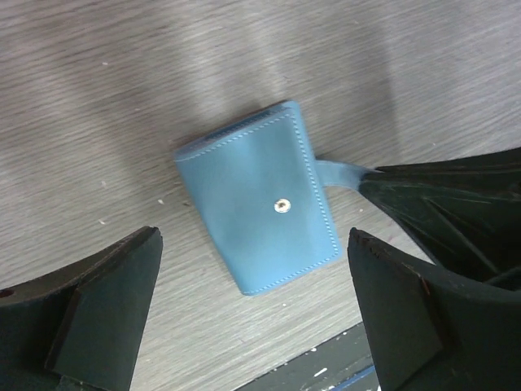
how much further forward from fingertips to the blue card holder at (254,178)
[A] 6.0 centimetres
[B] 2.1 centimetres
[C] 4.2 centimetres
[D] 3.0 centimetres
[C]

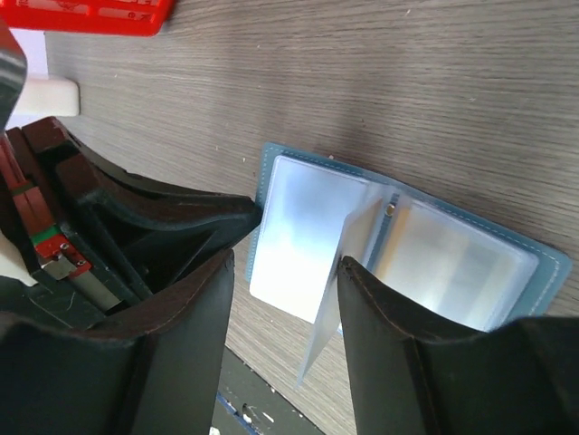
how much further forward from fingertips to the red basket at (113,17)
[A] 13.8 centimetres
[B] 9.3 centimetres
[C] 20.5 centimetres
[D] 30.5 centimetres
[C]

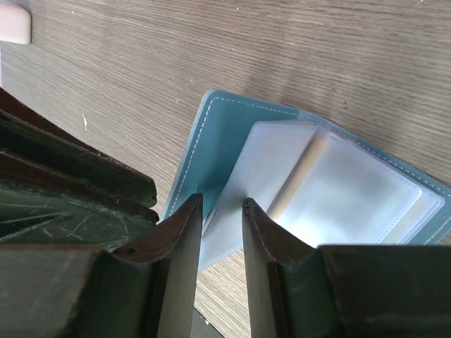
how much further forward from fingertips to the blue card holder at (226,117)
1.6 centimetres

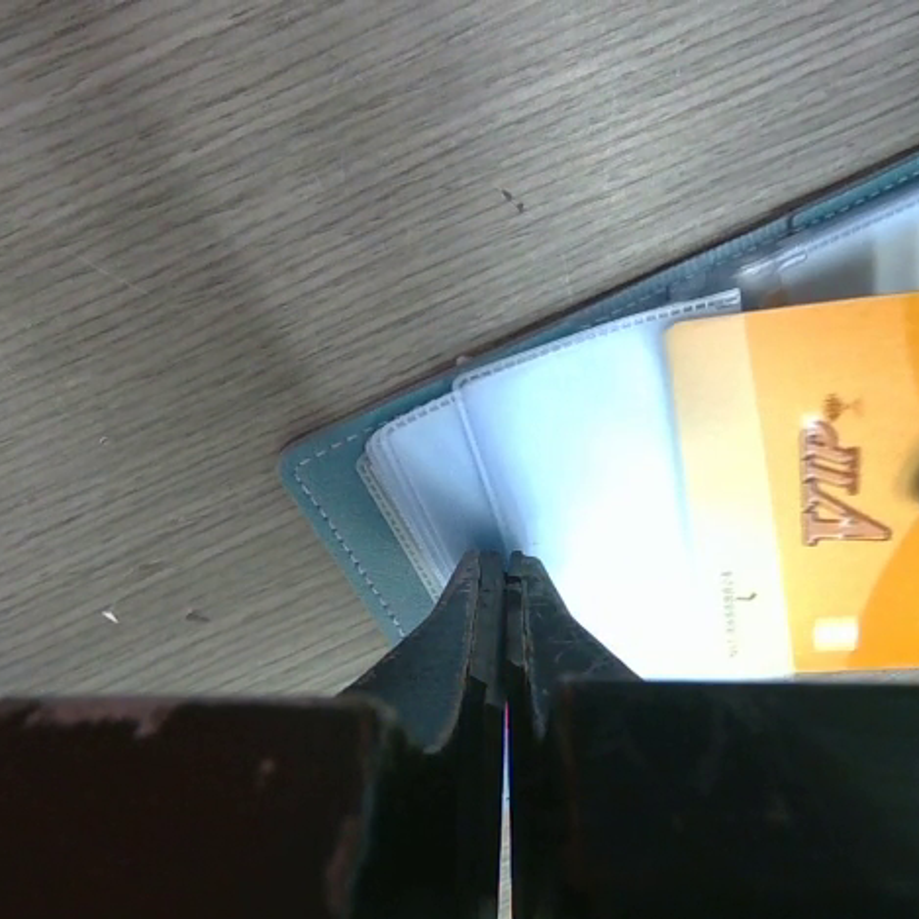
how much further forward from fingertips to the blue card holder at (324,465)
0.8 centimetres

